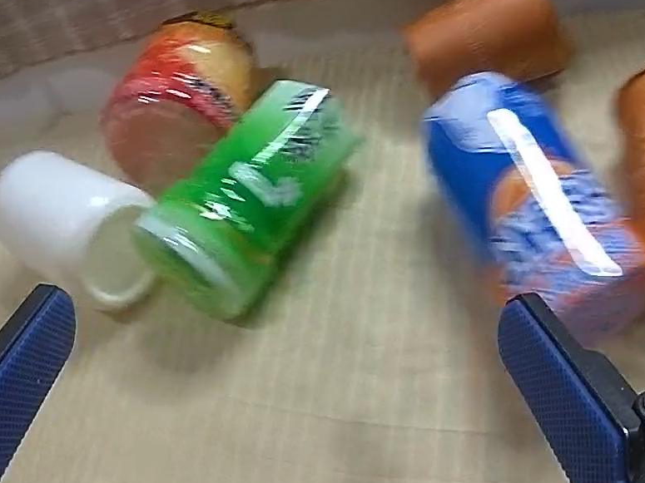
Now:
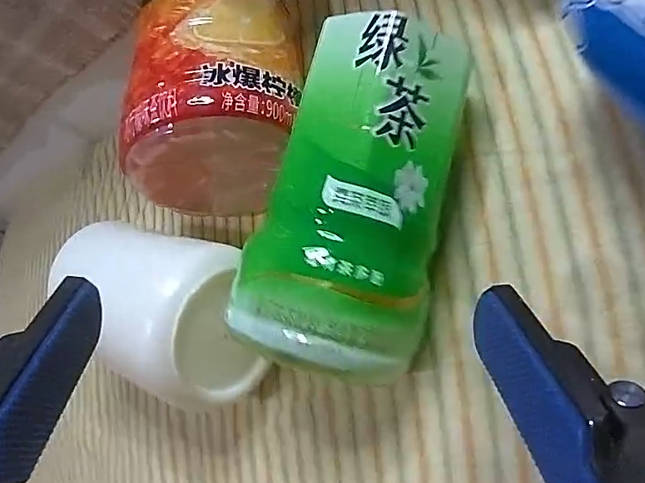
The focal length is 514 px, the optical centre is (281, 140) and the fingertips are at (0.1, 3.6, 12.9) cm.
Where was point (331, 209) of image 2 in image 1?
[233, 179]
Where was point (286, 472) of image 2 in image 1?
[116, 380]
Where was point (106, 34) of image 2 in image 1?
[125, 33]
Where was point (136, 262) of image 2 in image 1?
[74, 180]
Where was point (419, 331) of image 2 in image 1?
[260, 284]
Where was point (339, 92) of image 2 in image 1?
[266, 120]
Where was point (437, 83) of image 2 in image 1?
[332, 141]
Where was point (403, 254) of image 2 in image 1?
[268, 226]
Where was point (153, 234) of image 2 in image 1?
[95, 171]
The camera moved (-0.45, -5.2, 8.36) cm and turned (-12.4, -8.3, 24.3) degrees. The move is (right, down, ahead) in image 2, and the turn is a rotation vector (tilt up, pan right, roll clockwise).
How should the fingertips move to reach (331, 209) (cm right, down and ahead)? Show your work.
Match in image 1: (233, 179)
Lens distortion: small
With the camera's turn undone = (233, 179) rotated by (12.4, 8.3, -24.3) degrees = (303, 71)
Parallax in y = 71 - 209 = -138 px
Pixels from centre = 71 - 140 = -69 px
Depth = (focal length · move down - pixels from centre · move ahead) / parallax = (514 · (-5.2) - (-69) · 8.36) / (-138) = (-2672.8 - (-576.84)) / (-138) = -2095.96 / (-138) = 15.2 cm
Right of the camera = (x - centre x) · depth / focal length = (331 - 281) · 15.2 / 514 = 1.5 cm
Down from the camera = (y - centre y) · depth / focal length = (209 - 140) · 15.2 / 514 = 2.0 cm
Offset = (right, down, depth) - fingertips = (1.5, 2.0, 15.2) - (0.1, 3.6, 12.9) = (1.4, -1.6, 2.3) cm
Between the fingers? no
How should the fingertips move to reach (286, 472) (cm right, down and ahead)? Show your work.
Match in image 1: (116, 380)
Lens distortion: too large to triangulate
Estimated depth ≈ 18.7 cm
Right of the camera ≈ 0.2 cm
Down from the camera ≈ 14.3 cm
Offset = (right, down, depth) - fingertips = (0.2, 14.3, 18.7) - (0.1, 3.6, 12.9) = (0.1, 10.7, 5.8) cm
Between the fingers? no
